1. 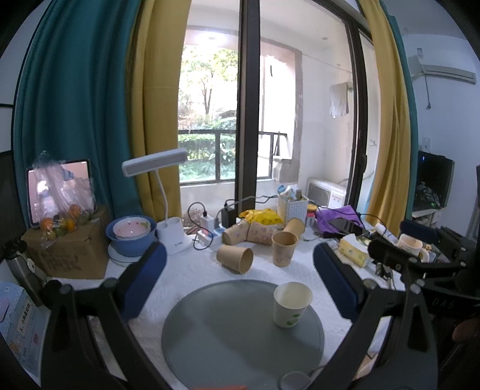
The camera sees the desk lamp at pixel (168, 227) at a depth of 541 mm.
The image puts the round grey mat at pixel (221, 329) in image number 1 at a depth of 284 mm.
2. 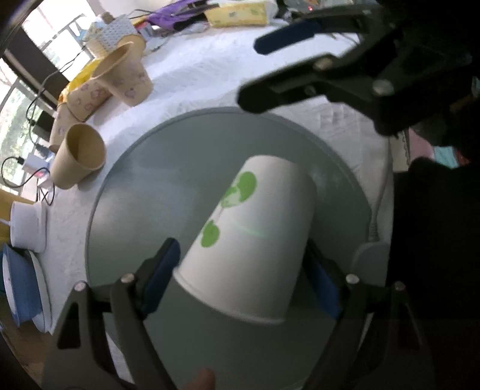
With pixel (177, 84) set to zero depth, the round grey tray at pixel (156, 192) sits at -46 mm.
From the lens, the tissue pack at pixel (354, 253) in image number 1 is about 449 mm away.
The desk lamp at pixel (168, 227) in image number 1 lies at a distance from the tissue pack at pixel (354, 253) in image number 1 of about 579 mm.
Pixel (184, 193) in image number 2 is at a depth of 162 mm.
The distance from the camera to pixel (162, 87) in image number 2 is 218 mm.
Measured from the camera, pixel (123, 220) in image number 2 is 165 mm away.
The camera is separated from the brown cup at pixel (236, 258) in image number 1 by 440 mm.
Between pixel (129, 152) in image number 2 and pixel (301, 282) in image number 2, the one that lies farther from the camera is pixel (129, 152) in image number 2.
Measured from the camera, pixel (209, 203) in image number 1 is 1552 mm away.
